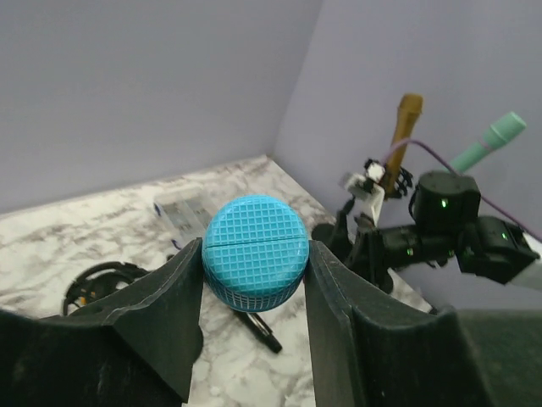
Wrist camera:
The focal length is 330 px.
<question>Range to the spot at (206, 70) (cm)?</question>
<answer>About 81 cm.</answer>
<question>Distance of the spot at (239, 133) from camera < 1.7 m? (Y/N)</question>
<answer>Y</answer>
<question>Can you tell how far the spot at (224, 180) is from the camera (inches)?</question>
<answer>Roughly 40 in from the viewpoint.</answer>
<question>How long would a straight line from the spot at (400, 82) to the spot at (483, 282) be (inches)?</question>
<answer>They're about 21 in apart.</answer>
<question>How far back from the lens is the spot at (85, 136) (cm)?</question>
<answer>It's roughly 72 cm from the lens.</answer>
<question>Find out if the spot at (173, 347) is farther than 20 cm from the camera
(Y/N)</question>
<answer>N</answer>
